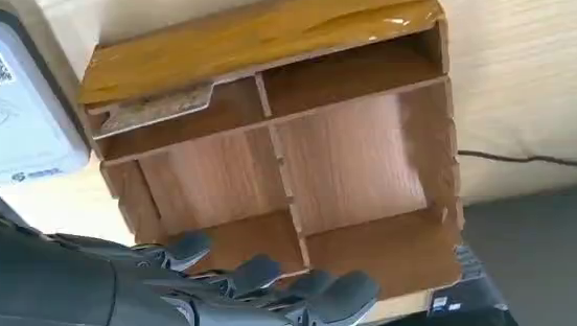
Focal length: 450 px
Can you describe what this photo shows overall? A brown wooden organizer with several open compartments sits on a light wood-look surface. Dark robotic fingers reach in from the lower left, and part of a white device with rounded corners is visible at the left edge. A thin dark cable runs off to the right.
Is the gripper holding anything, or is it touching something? It doesn't appear to be holding anything; its dark fingers are over the near edge of the wooden organizer, and it's hard to tell whether they touch it.
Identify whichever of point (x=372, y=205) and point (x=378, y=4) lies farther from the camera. Point (x=372, y=205).
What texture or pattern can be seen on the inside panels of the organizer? The inside panels have a streaky brown wood grain.
